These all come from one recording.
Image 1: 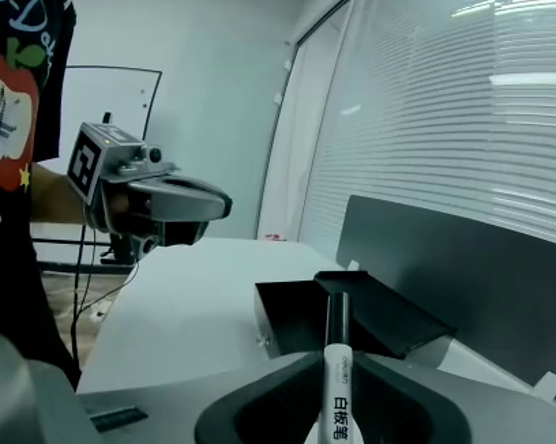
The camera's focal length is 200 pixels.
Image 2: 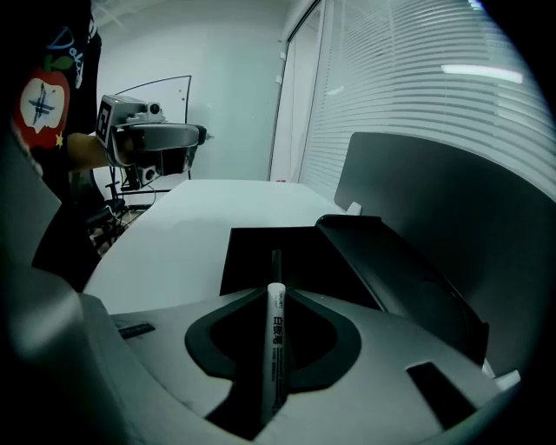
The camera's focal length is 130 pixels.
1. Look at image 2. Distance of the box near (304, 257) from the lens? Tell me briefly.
Approximately 0.196 m.
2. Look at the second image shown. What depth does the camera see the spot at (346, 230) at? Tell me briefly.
Maybe 0.172 m.
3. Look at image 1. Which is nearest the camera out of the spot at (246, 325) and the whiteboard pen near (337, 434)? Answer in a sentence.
The whiteboard pen near (337, 434) sits closer.
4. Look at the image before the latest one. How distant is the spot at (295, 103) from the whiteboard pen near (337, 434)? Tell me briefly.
~1.993 m
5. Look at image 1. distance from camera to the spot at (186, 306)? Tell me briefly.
0.356 m from the camera.
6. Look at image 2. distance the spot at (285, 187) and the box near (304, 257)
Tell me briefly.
Close to 0.415 m.
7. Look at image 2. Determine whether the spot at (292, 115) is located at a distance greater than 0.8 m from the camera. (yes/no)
Yes
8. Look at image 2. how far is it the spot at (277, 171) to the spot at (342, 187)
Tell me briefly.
Somewhere around 1.302 m.
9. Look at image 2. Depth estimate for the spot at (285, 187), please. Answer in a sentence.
Its depth is about 0.560 m.
